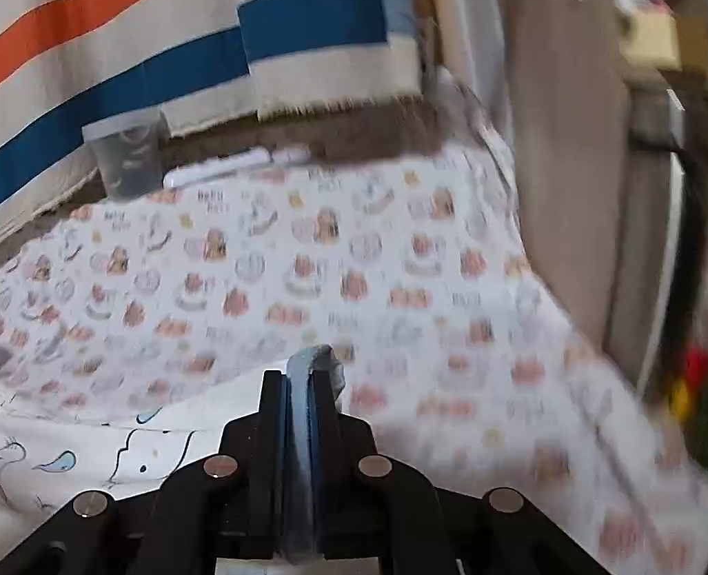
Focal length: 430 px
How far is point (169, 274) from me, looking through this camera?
18.6 inches from the camera.
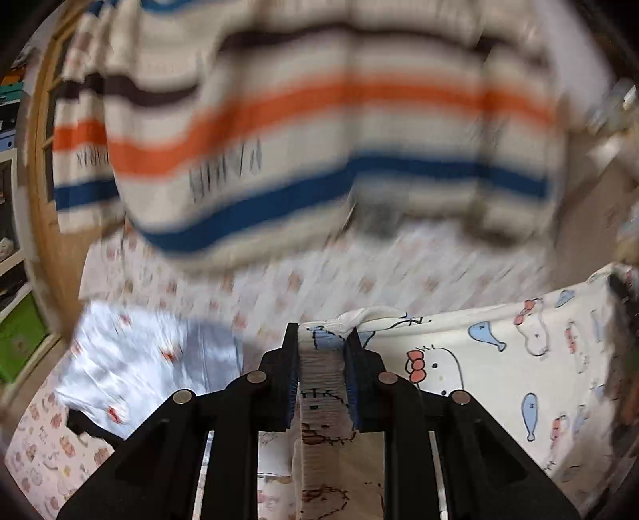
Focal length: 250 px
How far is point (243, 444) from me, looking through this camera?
1.9 inches from the camera.
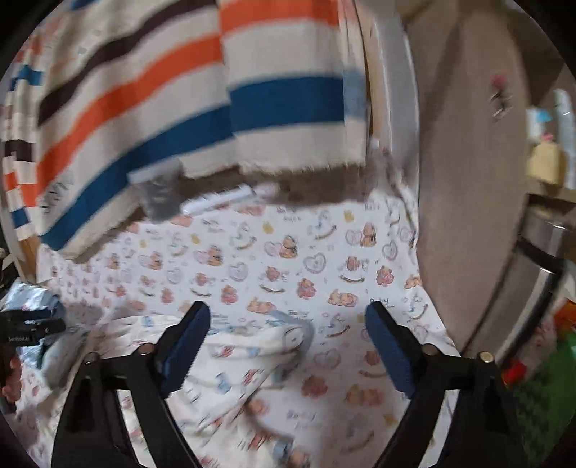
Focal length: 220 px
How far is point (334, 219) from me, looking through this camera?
13.5 inches from the camera.
